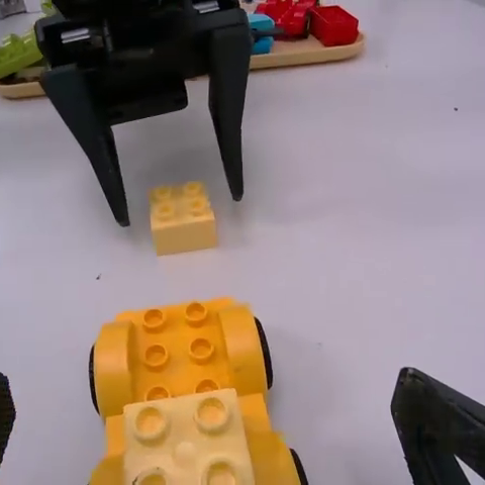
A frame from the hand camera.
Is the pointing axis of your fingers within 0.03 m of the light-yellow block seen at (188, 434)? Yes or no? Yes
